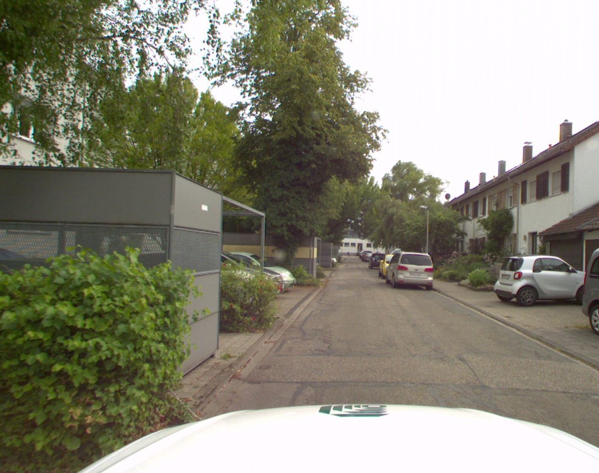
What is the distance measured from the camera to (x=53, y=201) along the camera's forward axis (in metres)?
4.68

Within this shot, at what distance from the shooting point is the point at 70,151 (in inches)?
261

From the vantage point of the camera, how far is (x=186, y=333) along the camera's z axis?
369 centimetres

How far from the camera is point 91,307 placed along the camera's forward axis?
3087 mm

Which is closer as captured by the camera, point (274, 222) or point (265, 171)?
point (274, 222)

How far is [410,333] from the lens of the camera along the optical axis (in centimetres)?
755

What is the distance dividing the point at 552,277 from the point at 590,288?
407 centimetres

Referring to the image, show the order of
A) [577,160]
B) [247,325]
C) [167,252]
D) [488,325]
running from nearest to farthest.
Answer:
[167,252] → [247,325] → [488,325] → [577,160]

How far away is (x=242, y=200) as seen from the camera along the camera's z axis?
27079mm

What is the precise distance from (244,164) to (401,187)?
60209 millimetres

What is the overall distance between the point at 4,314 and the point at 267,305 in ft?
18.2

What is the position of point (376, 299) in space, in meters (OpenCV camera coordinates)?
(2.55, 2.02, 13.12)

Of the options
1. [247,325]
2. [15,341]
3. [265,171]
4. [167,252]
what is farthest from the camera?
[265,171]

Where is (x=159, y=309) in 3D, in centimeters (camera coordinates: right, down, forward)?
(-110, 58, 347)

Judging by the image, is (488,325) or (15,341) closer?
(15,341)

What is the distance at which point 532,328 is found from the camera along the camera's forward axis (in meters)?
8.36

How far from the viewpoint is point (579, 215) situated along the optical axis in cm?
1542

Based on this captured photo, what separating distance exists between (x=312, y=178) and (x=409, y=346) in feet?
41.1

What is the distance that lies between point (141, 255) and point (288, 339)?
400 cm

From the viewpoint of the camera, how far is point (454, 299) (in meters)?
14.0

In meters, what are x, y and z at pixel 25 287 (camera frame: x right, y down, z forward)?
(-1.95, 0.37, 3.23)

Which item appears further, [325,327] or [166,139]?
[325,327]

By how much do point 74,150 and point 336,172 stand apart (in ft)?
41.8
